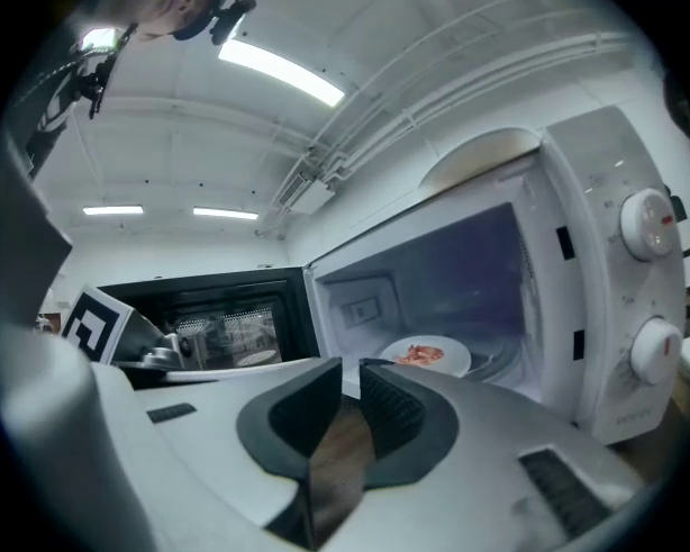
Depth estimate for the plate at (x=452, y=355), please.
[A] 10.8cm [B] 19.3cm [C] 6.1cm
B

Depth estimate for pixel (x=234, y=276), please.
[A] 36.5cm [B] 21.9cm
B

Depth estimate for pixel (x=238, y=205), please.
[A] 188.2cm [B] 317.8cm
B

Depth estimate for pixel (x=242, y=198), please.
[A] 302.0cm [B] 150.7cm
A

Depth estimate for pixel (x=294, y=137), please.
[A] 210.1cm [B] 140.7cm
A

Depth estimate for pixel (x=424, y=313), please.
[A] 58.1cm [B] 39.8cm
B

